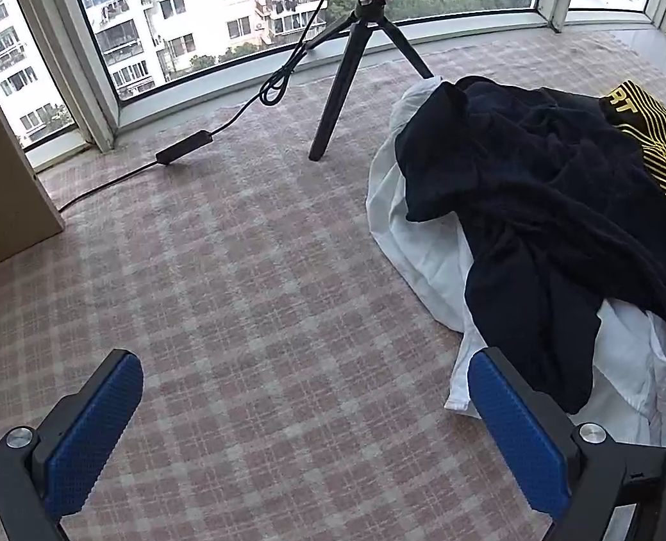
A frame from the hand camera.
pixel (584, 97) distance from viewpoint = 41cm
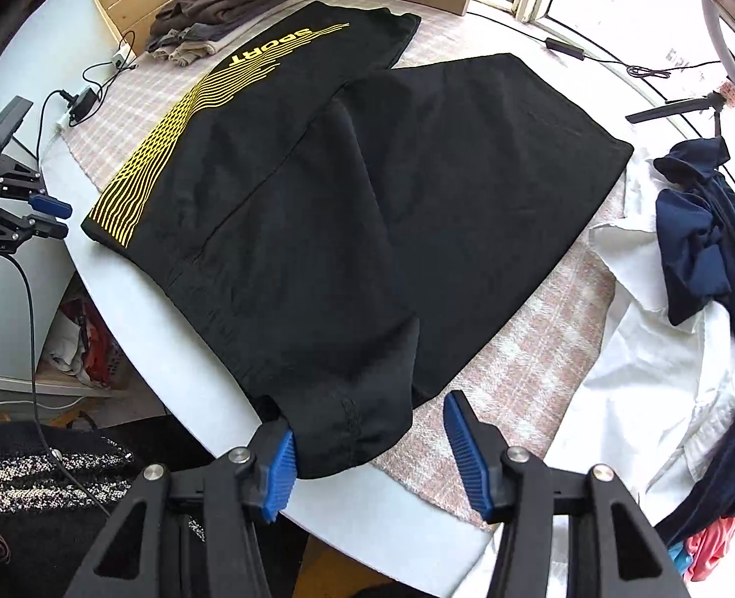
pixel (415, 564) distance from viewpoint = 16cm
